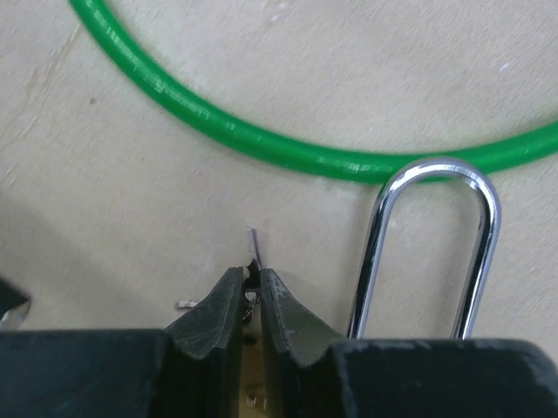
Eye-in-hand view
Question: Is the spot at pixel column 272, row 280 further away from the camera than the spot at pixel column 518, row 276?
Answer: no

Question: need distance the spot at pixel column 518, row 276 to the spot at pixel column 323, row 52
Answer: approx. 12.0 cm

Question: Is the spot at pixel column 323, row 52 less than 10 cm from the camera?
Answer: no

